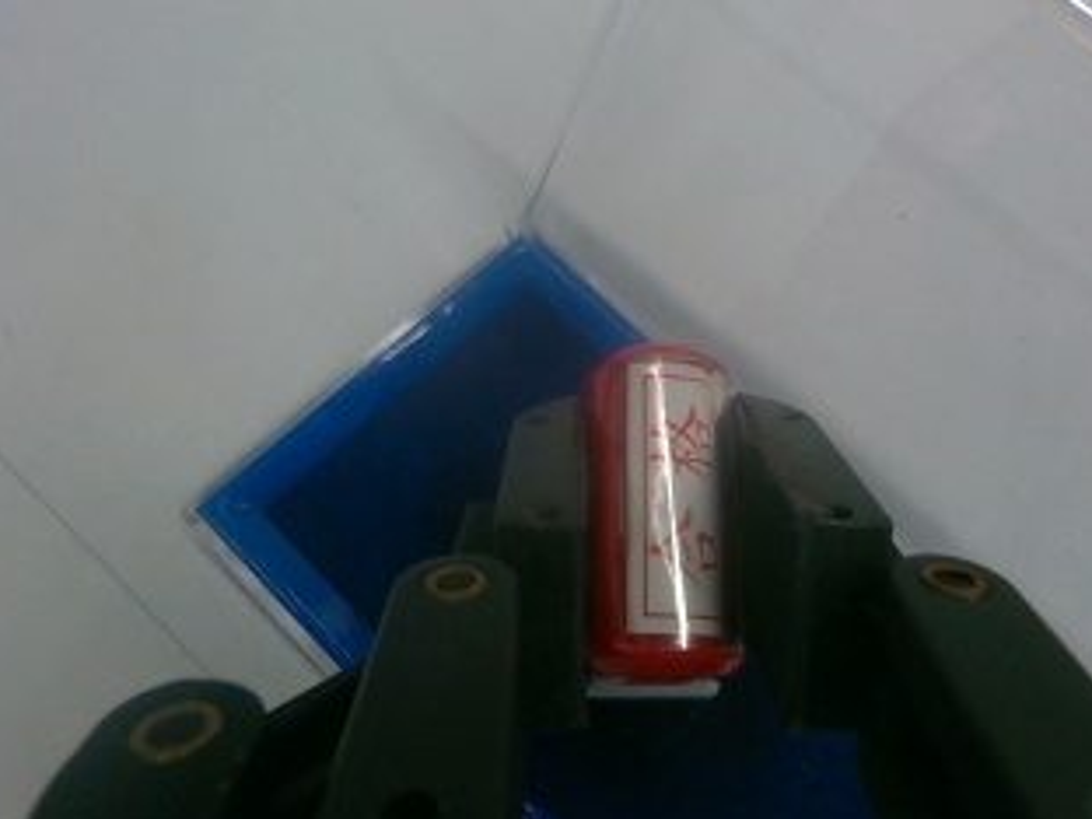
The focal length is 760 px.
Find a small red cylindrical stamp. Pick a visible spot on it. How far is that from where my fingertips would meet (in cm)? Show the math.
Where the fingertips would meet: at (650, 463), depth: about 11.2 cm
Small red cylindrical stamp: at (656, 397), depth: about 9.6 cm
Forward = object depth - fingertip depth = 9.6 - 11.2 = -1.6 cm
Right of the fingertips: about -0.1 cm
Down from the fingertips: about -0.9 cm
Distance = sqrt(forward^2 + right^2 + down^2) = sqrt((-1.6)^2 + (-0.1)^2 + (-0.9)^2) = 1.8 cm
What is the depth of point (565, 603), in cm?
7.6
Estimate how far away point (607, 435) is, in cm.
9.6
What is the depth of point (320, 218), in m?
0.170
